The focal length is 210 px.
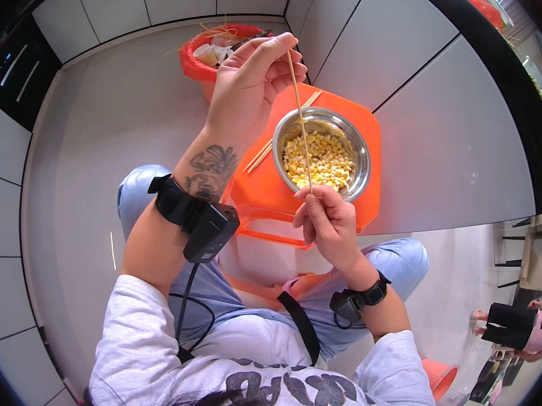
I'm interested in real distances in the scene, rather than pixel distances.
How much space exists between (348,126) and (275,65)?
200 mm

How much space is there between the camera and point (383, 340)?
0.871ft

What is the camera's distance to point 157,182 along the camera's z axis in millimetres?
190

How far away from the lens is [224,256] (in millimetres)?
749

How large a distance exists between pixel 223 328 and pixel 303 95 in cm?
48.8

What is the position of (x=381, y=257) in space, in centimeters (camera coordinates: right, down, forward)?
(22.7, 11.2, 37.7)

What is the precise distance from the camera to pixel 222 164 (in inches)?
7.75

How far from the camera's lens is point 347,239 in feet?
0.811

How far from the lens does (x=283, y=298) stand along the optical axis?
0.513 meters

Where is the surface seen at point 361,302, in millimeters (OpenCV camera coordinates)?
(148, 163, 288)

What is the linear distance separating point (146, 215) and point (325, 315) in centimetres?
39.1

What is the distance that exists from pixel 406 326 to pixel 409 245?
0.166 metres

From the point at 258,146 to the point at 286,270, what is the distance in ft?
1.895

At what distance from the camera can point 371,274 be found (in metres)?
0.276

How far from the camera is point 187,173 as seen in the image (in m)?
0.188

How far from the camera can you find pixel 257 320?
14.40 inches

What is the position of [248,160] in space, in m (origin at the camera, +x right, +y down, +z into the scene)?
(-0.039, -0.074, 0.354)

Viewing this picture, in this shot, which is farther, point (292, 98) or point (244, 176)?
point (292, 98)

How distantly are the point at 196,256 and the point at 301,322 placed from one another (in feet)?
1.018
